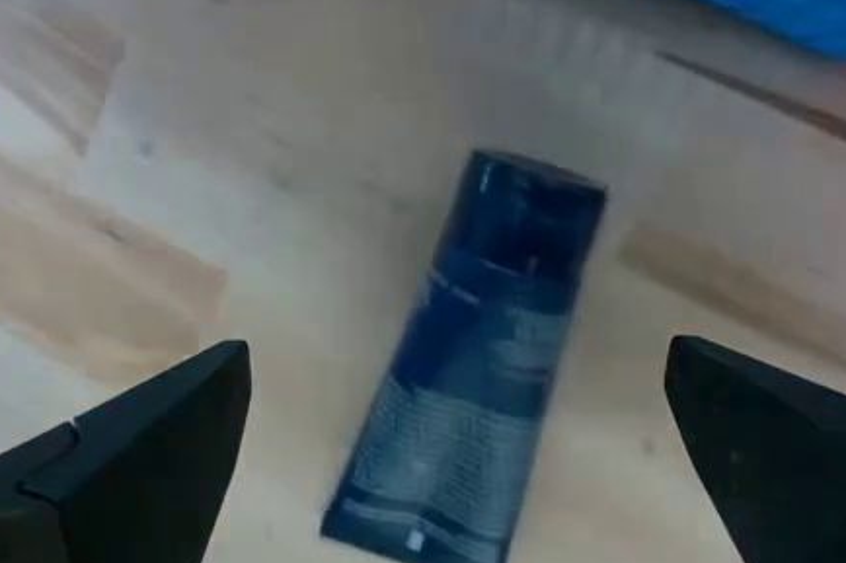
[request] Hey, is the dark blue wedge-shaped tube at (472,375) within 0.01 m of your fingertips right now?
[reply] No
